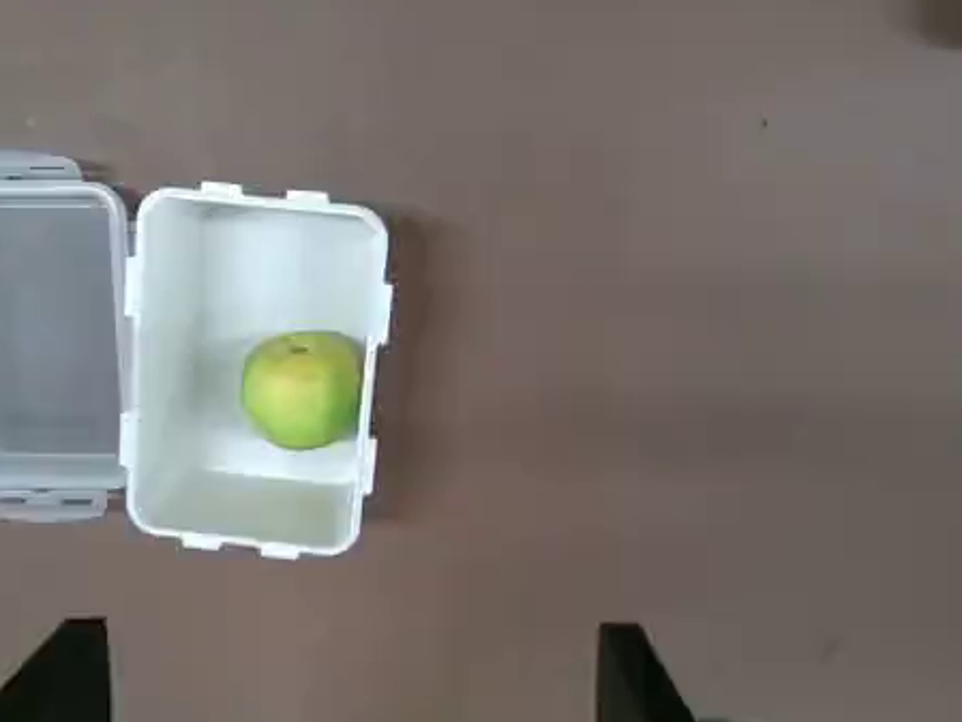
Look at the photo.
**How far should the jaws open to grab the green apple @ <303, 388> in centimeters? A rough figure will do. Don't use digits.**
Seven centimetres.

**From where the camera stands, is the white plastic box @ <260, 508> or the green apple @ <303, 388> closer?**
The green apple.

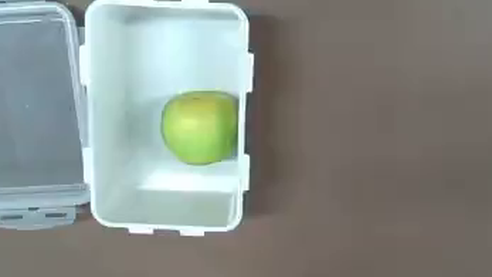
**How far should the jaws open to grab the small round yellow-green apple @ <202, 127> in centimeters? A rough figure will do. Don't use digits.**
Seven centimetres.

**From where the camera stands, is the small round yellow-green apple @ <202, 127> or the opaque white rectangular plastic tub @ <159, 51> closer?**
The small round yellow-green apple.

